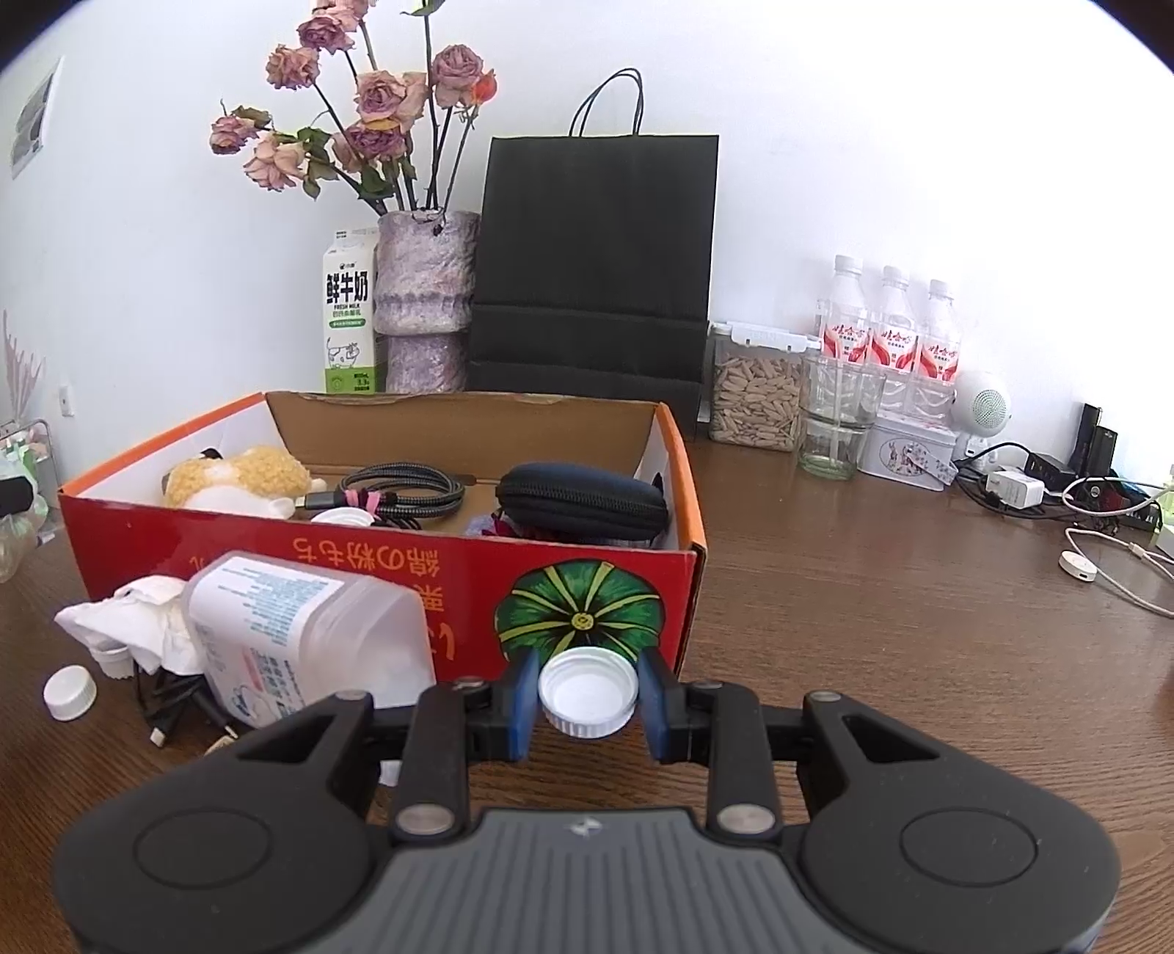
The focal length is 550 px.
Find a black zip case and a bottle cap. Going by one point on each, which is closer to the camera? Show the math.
Black zip case: pixel (583, 499), depth ≈ 22.5 cm
Bottle cap: pixel (587, 690), depth ≈ 12.6 cm
Depths: 12.6 < 22.5
Closer to the camera: bottle cap
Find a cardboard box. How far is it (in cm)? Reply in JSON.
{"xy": [587, 580], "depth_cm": 18.4}
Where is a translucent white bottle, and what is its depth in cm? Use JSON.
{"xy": [308, 638], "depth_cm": 13.8}
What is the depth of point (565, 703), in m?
0.124
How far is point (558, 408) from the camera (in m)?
0.389
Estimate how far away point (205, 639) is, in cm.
15.2
